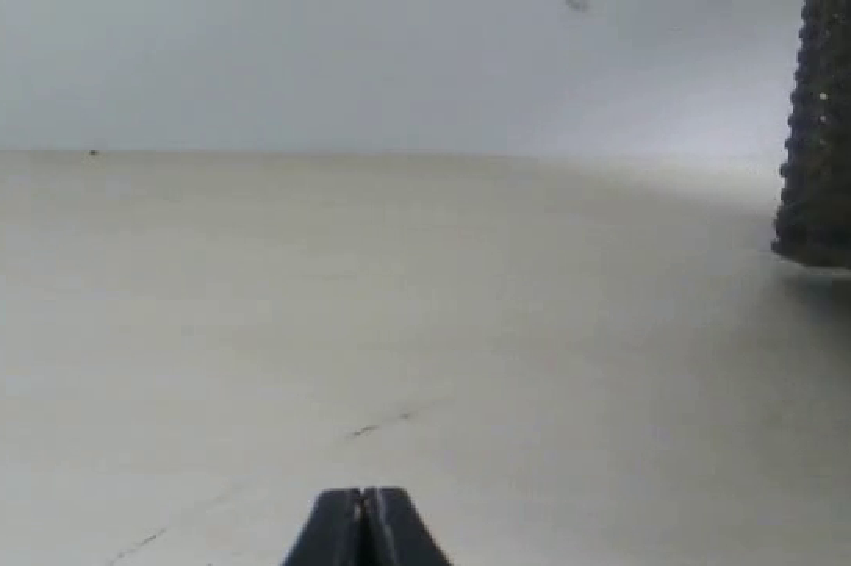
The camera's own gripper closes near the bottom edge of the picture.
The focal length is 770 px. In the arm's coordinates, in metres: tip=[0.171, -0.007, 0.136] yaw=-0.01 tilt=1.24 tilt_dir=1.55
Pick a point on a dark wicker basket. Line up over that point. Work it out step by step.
Dark wicker basket: at (817, 139)
Where the gripper would land: below the picture
Offset right in the picture ~ 0.248 m
Offset up in the picture ~ 0.314 m
Picture right, in the arm's axes = (cos(yaw), sin(yaw)) = (cos(-0.01), sin(-0.01)) = (1.000, -0.010)
Picture up, in the arm's axes = (-sin(yaw), cos(yaw)) = (0.010, 1.000)
Move = offset right * picture right + offset up * picture up = 0.248 * (1.000, -0.010) + 0.314 * (0.010, 1.000) = (0.251, 0.312) m
Target = tip + move = (0.171, -0.007) + (0.251, 0.312) = (0.422, 0.305) m
Length of the move = sqrt(0.251**2 + 0.312**2) = 0.400 m
Already lined up (within 0.02 m)? 0.400 >= 0.02, so no
